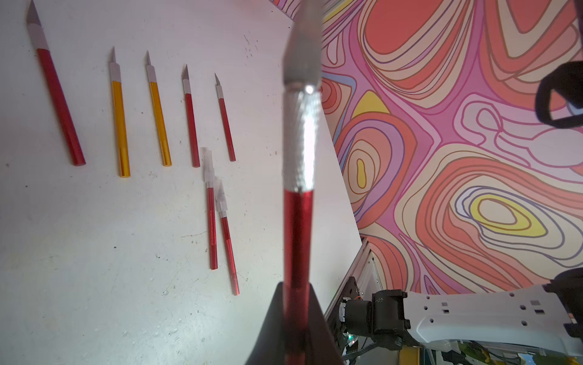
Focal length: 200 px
Input: How far from the camera would you say the spot at (423,155) is in centimeters? Format: JSON
Output: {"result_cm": 58.9}
Input: How far from the camera would you say the spot at (168,207) is in centimeters? Format: JSON
Output: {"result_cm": 22.3}
Input: How far from the camera would you say the spot at (475,175) is in centimeters? Format: JSON
Output: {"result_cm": 53.4}
Input: How far from the camera would you say the spot at (224,114) is in centimeters? Format: JSON
Output: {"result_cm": 31.4}
Input: How far from the camera would you say the spot at (383,302) is in centimeters? Format: JSON
Output: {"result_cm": 39.4}
Input: How far from the camera would you say the spot at (384,165) is in centimeters? Format: JSON
Output: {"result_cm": 64.9}
Input: What's the depth to the spot at (179,266) in centimeters? Format: JSON
Output: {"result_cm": 21.9}
